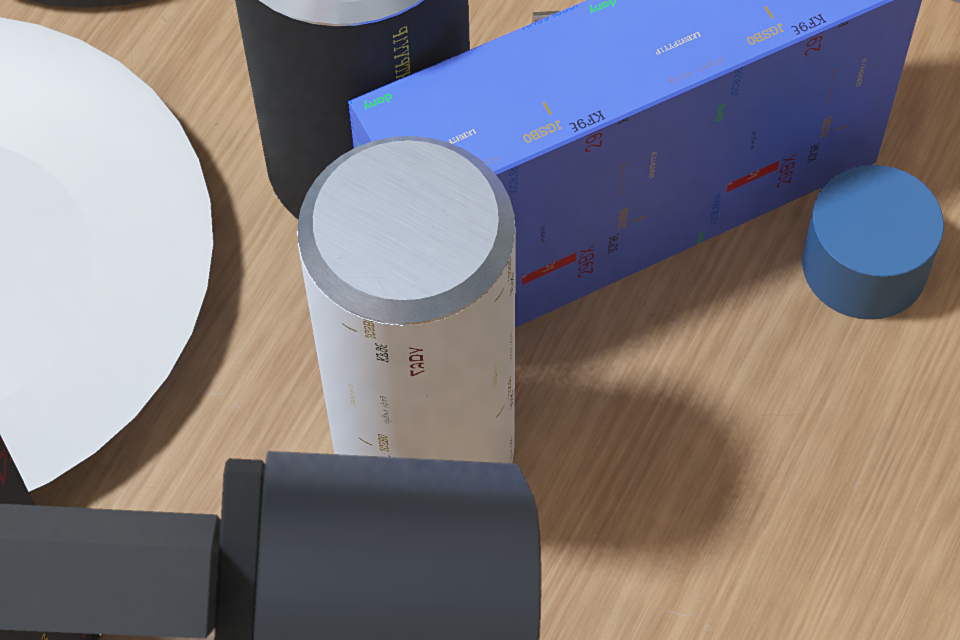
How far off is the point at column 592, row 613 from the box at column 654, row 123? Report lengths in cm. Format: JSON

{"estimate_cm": 14.1}

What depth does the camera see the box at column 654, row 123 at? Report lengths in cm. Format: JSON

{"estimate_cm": 58.3}

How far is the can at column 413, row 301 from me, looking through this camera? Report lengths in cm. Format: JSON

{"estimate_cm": 50.0}

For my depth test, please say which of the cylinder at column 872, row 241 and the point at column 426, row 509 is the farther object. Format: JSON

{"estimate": "cylinder at column 872, row 241"}

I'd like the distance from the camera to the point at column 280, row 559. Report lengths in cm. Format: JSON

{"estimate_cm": 29.0}

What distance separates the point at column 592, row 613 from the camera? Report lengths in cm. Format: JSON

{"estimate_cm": 60.3}

